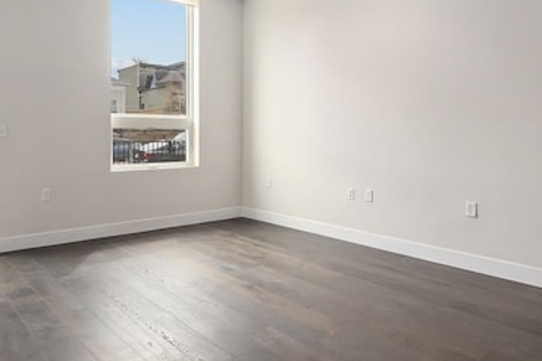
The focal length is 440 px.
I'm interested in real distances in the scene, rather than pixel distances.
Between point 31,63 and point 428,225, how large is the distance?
403 cm

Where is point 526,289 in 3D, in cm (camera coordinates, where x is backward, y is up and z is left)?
(-351, -77, -183)

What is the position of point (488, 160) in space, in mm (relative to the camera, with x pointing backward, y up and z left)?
(-3765, 181, -1737)

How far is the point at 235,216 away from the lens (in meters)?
5.93

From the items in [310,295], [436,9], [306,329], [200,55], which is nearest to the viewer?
[306,329]

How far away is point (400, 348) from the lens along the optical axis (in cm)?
252

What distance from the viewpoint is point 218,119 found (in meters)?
5.61

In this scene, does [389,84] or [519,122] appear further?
[389,84]

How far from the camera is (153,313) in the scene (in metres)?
2.80

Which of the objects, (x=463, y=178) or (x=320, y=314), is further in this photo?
(x=463, y=178)

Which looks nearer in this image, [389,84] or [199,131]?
[389,84]

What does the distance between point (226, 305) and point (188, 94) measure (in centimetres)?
322

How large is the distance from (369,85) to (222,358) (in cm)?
311

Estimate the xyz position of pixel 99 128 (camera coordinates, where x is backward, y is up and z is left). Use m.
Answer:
(-4.51, 0.56, 1.86)

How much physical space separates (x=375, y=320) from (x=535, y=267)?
1.53m

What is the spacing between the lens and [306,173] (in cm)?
515

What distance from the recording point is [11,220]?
13.0 feet

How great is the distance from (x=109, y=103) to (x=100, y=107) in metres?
0.11

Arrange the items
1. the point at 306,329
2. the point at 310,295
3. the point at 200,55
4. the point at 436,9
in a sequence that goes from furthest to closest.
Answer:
1. the point at 200,55
2. the point at 436,9
3. the point at 310,295
4. the point at 306,329

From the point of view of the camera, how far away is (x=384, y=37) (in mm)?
4303

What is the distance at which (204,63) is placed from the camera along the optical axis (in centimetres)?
536

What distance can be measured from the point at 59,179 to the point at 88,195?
364 mm

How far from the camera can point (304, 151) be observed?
202 inches
